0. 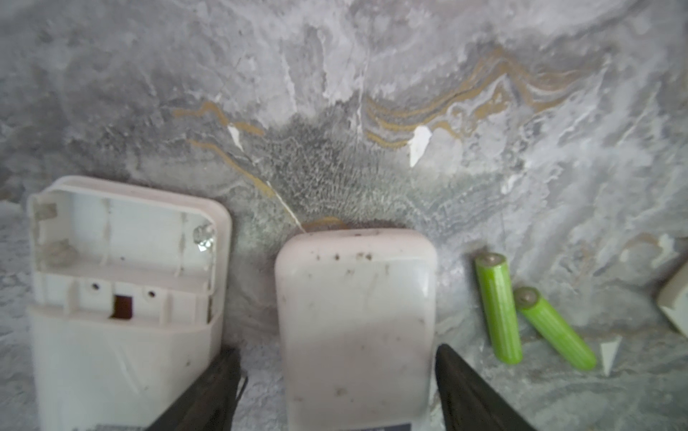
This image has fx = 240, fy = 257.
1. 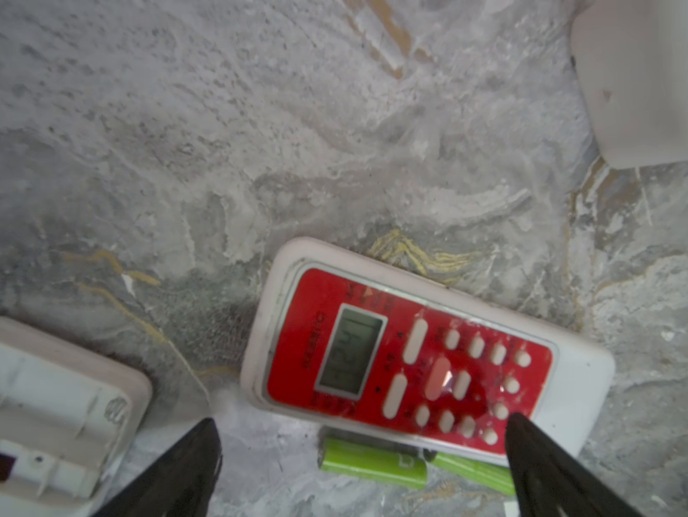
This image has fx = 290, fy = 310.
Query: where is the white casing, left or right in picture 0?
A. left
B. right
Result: A
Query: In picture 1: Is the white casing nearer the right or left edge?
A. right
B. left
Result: B
